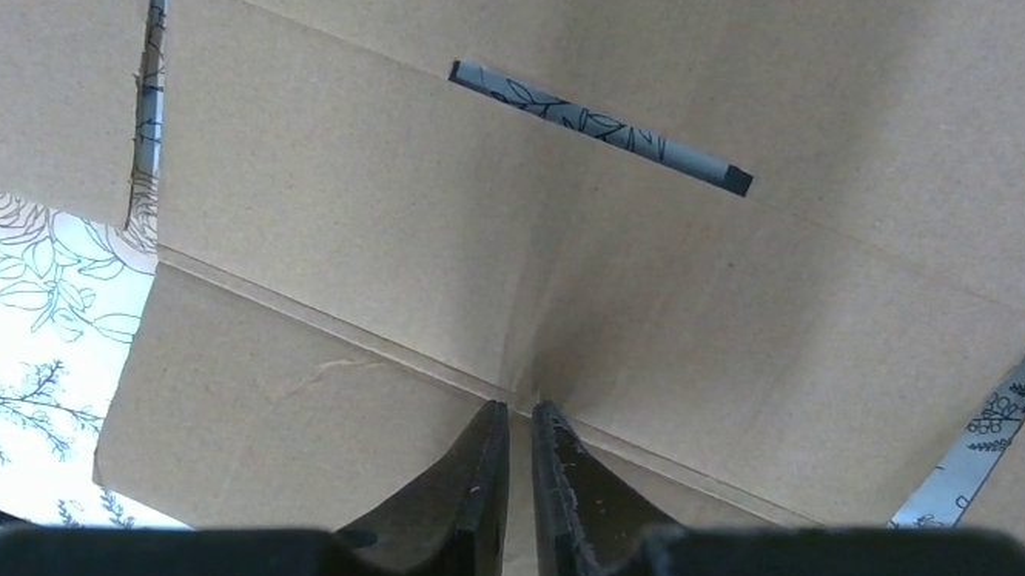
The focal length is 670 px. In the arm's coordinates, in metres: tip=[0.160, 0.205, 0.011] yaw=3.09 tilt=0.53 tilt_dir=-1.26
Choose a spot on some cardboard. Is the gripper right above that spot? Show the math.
Cardboard: pixel (10, 34)
Going straight down, the gripper lands at: (523, 405)
Gap right in the image ≈ -0.112 m
Gap up in the image ≈ 0.081 m
Image right, in the arm's axes = (cos(yaw), sin(yaw)) = (cos(3.09), sin(3.09)) = (-0.999, 0.052)
Image up, in the arm's axes = (-sin(yaw), cos(yaw)) = (-0.052, -0.999)
Move = gap right · image right + gap up · image up = -0.112 · (-0.999, 0.052) + 0.081 · (-0.052, -0.999) = (0.108, -0.087) m
Goal = tip + move = (0.160, 0.205) + (0.108, -0.087) = (0.268, 0.118) m
Length of the move = √(0.108² + (-0.087)²) = 0.139 m
Lined up (within 0.02 m)? 0.139 ≥ 0.02, so no
